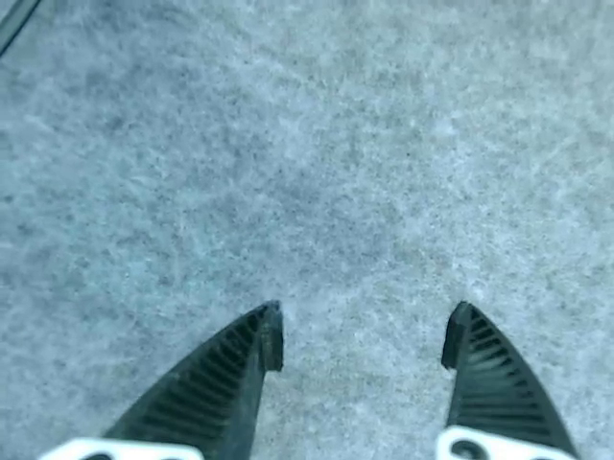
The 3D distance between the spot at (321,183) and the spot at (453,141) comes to 2 inches.
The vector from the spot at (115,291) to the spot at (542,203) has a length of 6 inches.
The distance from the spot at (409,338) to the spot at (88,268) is 4 inches.
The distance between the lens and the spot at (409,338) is 6 inches.
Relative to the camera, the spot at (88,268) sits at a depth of 5 inches.
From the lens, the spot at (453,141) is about 6 inches away.
